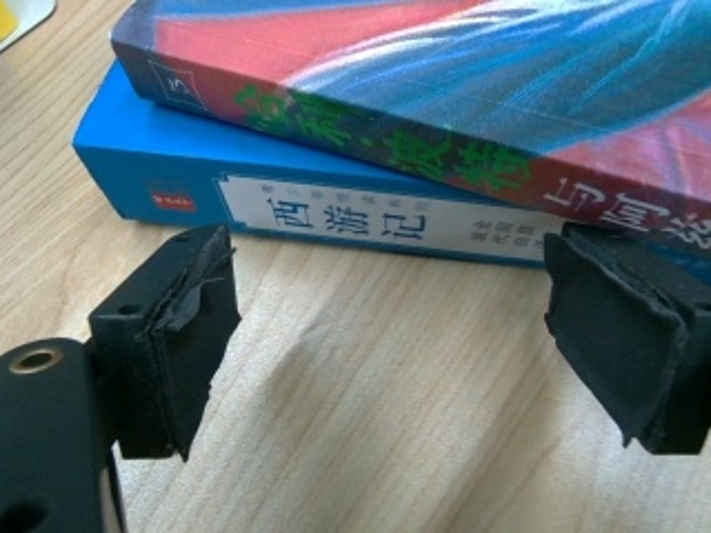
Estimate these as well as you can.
Input: Give an estimate of the distance between the blue book located at [181, 180] and the spot at pixel [43, 314].
Output: 0.053 meters
Input: In this picture, how far from the camera is the blue book located at [181, 180]?
Output: 0.113 meters
Input: If I'm looking through this camera, how far away is the spot at pixel [265, 511]?
Output: 0.101 meters
Input: Is it the case that the spot at pixel [545, 94] is closer to the camera than the spot at pixel [363, 325]? Answer yes or no.
Output: yes
Input: Tell me the distance between the spot at pixel [529, 418] and the spot at pixel [363, 325].
Output: 0.043 meters
